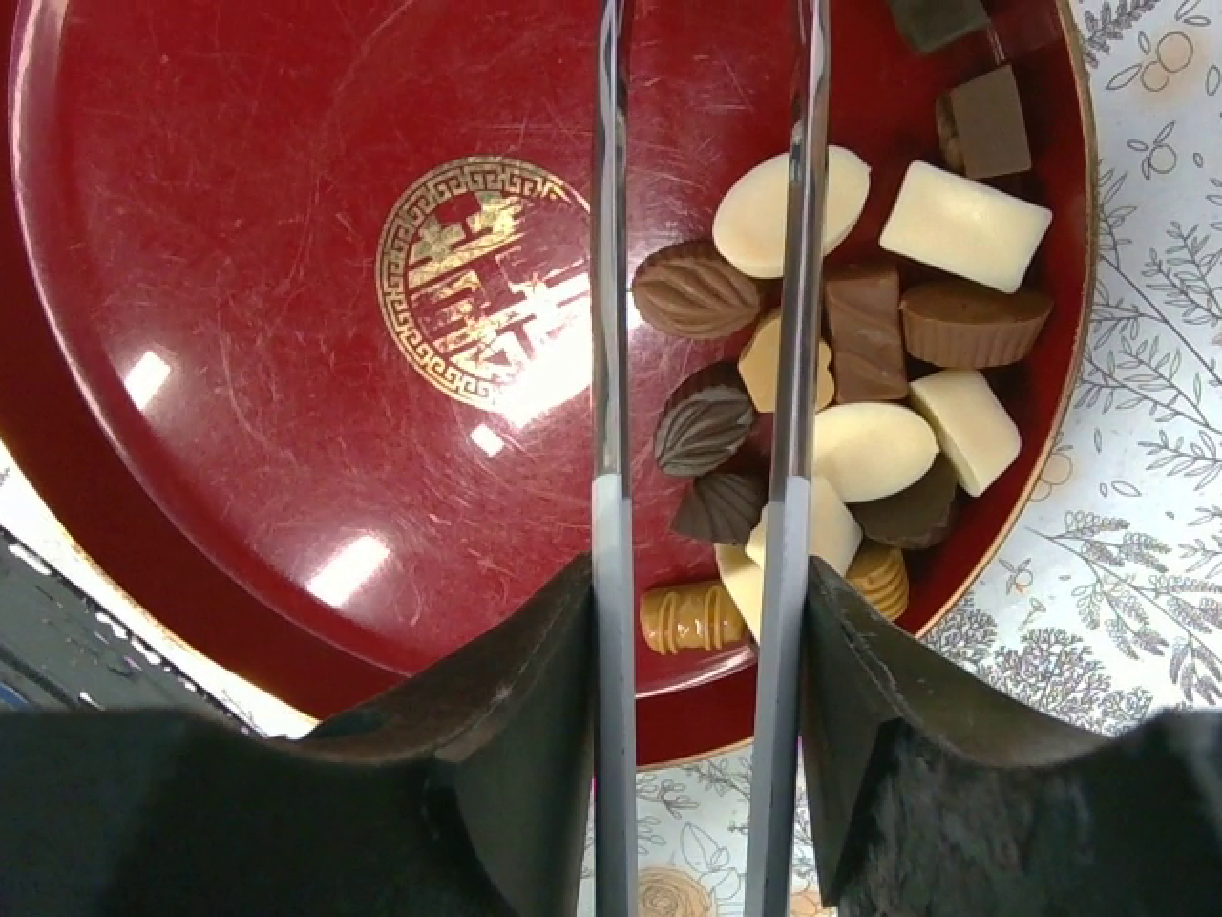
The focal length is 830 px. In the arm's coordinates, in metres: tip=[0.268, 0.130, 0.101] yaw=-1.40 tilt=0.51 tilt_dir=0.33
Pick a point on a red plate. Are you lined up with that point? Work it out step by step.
Red plate: pixel (300, 167)
Spot straight below the gripper: (730, 427)
Offset right in the image ≈ -0.116 m
Offset up in the image ≈ 0.067 m
Image right, in the arm's axes = (cos(yaw), sin(yaw)) = (cos(-1.40), sin(-1.40)) = (0.170, -0.985)
Image up, in the arm's axes = (-sin(yaw), cos(yaw)) = (0.985, 0.170)
Move = offset right × image right + offset up × image up = -0.116 × (0.170, -0.985) + 0.067 × (0.985, 0.170) = (0.046, 0.126) m
Target = tip + move = (0.268, 0.130) + (0.046, 0.126) = (0.314, 0.256) m
Distance to move = √(0.046² + 0.126²) = 0.134 m
Lined up (within 0.02 m)? 0.134 ≥ 0.02, so no
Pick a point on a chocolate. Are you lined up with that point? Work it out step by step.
Chocolate: pixel (694, 291)
Spot straight below the gripper: (730, 427)
Offset right in the image ≈ -0.009 m
Offset up in the image ≈ 0.037 m
Image right, in the arm's axes = (cos(yaw), sin(yaw)) = (cos(-1.40), sin(-1.40)) = (0.170, -0.985)
Image up, in the arm's axes = (-sin(yaw), cos(yaw)) = (0.985, 0.170)
Move = offset right × image right + offset up × image up = -0.009 × (0.170, -0.985) + 0.037 × (0.985, 0.170) = (0.035, 0.015) m
Target = tip + move = (0.268, 0.130) + (0.035, 0.015) = (0.303, 0.145) m
Distance to move = √(0.035² + 0.015²) = 0.038 m
Lined up (within 0.02 m)? 0.038 ≥ 0.02, so no
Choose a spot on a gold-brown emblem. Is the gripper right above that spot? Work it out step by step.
Gold-brown emblem: pixel (480, 249)
Spot straight below the gripper: (730, 427)
Offset right in the image ≈ -0.069 m
Offset up in the image ≈ 0.045 m
Image right, in the arm's axes = (cos(yaw), sin(yaw)) = (cos(-1.40), sin(-1.40)) = (0.170, -0.985)
Image up, in the arm's axes = (-sin(yaw), cos(yaw)) = (0.985, 0.170)
Move = offset right × image right + offset up × image up = -0.069 × (0.170, -0.985) + 0.045 × (0.985, 0.170) = (0.033, 0.076) m
Target = tip + move = (0.268, 0.130) + (0.033, 0.076) = (0.301, 0.206) m
Distance to move = √(0.033² + 0.076²) = 0.083 m
Lined up (within 0.02 m)? 0.083 ≥ 0.02, so no
